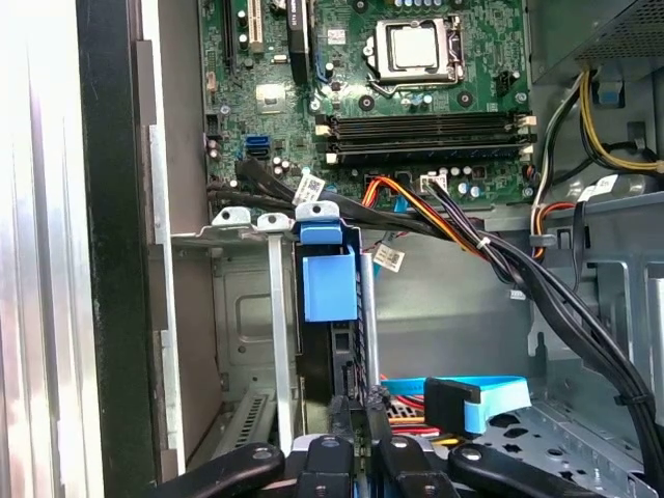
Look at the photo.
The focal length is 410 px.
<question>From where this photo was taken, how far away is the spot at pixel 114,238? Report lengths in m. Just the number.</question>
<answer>0.14</answer>
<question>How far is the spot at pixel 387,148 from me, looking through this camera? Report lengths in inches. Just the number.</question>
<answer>12</answer>
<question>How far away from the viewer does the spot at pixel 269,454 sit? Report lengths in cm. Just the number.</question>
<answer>10</answer>
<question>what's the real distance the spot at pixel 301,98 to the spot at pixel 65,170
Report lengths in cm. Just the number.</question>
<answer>19</answer>
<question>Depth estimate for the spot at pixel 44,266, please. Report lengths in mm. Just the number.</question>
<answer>314</answer>
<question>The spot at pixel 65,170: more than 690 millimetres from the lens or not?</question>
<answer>No</answer>
